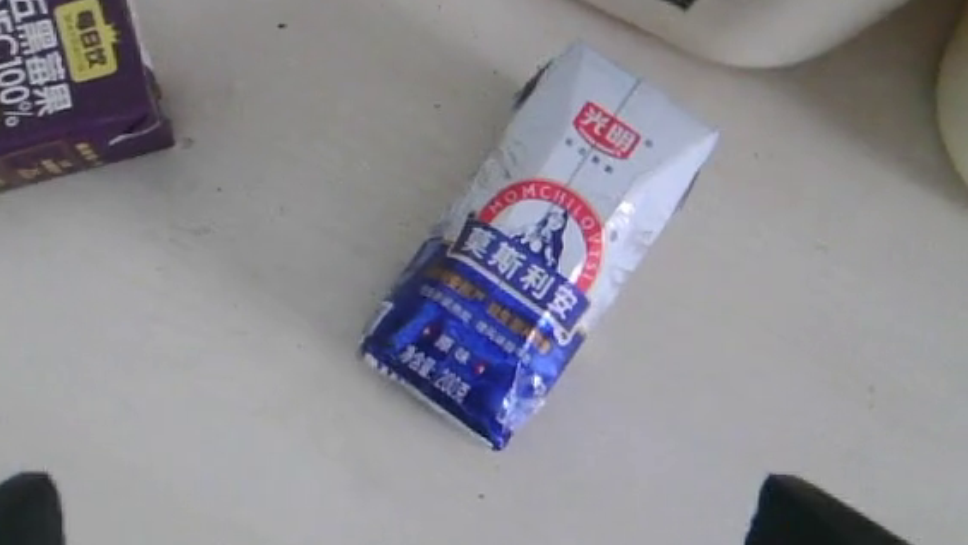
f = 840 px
The horizontal offset in the image from the tool tip to the dark purple carton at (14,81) is one hundred seven millimetres to the left.
The approach-axis offset between the TCP and the dark purple carton is one hundred thirty-eight millimetres.
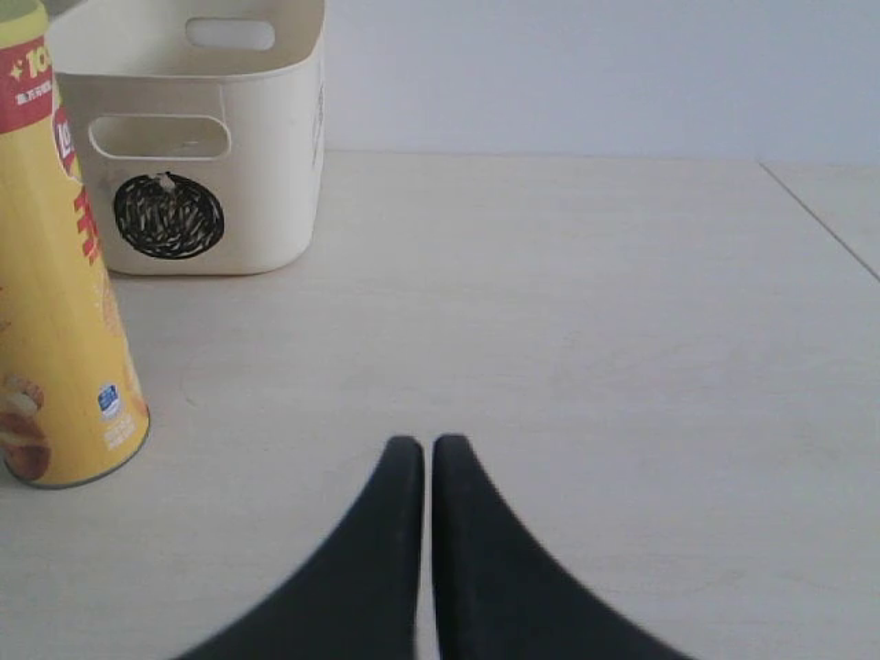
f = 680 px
The horizontal offset in the image from the tool tip to the circle bin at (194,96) is one hundred thirty-five millimetres to the left.
The approach-axis offset between the TCP and the circle bin is three hundred five millimetres.
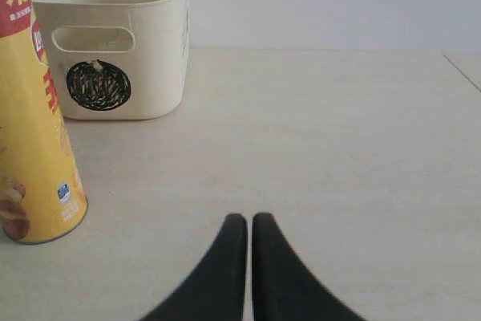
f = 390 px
The horizontal offset in the image from the tool tip to the circle bin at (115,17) is one hundred thirty-four millimetres to the left.
The approach-axis offset between the TCP and the circle bin is three hundred six millimetres.
